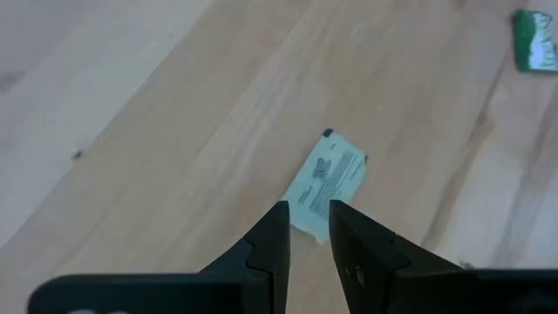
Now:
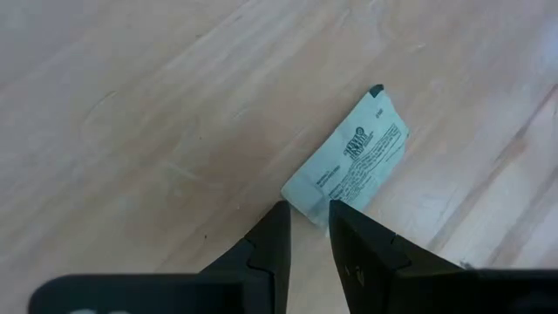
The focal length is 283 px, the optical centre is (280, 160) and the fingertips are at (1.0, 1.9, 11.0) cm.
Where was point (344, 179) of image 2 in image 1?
[318, 195]
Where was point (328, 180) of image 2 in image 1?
[306, 197]
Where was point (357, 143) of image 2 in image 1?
[321, 169]
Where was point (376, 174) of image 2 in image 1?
[345, 188]
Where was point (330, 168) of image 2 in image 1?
[306, 188]
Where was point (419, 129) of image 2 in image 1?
[376, 150]
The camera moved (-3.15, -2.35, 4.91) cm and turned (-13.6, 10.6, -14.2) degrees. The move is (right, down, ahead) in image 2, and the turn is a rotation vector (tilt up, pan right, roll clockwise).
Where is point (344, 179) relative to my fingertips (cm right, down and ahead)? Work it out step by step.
In image 1: (318, 195)
Lens distortion: small
Without the rotation = (318, 195) rotated by (13.6, -10.6, 14.2) degrees = (264, 130)
Disparity in x = 264 - 344 = -80 px
Pixels from centre = 264 - 280 = -16 px
Depth = (focal length · move right - pixels from centre · move ahead) / disparity = (283 · (-3.15) - (-16) · 4.91) / (-80) = (-891.45 - (-78.56)) / (-80) = -812.89 / (-80) = 10.2 cm
Right of the camera = (x - centre x) · depth / focal length = (344 - 280) · 10.2 / 283 = 2.3 cm
Down from the camera = (y - centre y) · depth / focal length = (179 - 160) · 10.2 / 283 = 0.7 cm
Offset = (right, down, depth) - fingertips = (2.3, 0.7, 10.2) - (1.0, 1.9, 11.0) = (1.3, -1.2, -0.8) cm
Is that point where the fingertips would close? maybe
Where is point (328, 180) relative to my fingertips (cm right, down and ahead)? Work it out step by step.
In image 1: (306, 197)
Lens distortion: small
Without the rotation = (306, 197) rotated by (13.6, -10.6, 14.2) degrees = (252, 129)
Disparity in x = 252 - 328 = -76 px
Pixels from centre = 252 - 280 = -28 px
Depth = (focal length · move right - pixels from centre · move ahead) / disparity = (283 · (-3.15) - (-28) · 4.91) / (-76) = (-891.45 - (-137.48)) / (-76) = -753.97 / (-76) = 9.9 cm
Right of the camera = (x - centre x) · depth / focal length = (328 - 280) · 9.9 / 283 = 1.7 cm
Down from the camera = (y - centre y) · depth / focal length = (180 - 160) · 9.9 / 283 = 0.7 cm
Offset = (right, down, depth) - fingertips = (1.7, 0.7, 9.9) - (1.0, 1.9, 11.0) = (0.7, -1.2, -1.1) cm
Is that point where the fingertips would close? maybe
